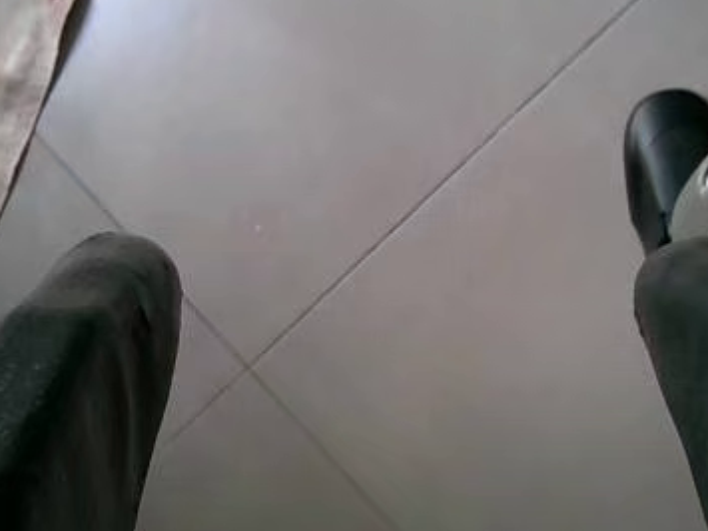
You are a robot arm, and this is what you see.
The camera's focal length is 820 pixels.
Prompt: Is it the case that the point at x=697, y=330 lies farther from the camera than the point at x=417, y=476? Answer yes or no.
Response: No

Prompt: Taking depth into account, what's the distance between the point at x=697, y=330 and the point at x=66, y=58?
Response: From the point at x=697, y=330 to the point at x=66, y=58 it is 70.5 cm.

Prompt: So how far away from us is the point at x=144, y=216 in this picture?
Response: In this image, the depth of the point at x=144, y=216 is roughly 71.4 cm.

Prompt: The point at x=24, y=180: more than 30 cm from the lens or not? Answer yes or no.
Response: Yes

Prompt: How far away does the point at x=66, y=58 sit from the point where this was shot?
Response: The point at x=66, y=58 has a depth from the camera of 70.1 cm.

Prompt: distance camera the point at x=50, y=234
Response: The range from the camera to the point at x=50, y=234 is 74.3 cm.

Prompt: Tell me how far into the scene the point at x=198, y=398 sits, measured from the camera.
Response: The picture puts the point at x=198, y=398 at a depth of 73.9 cm.

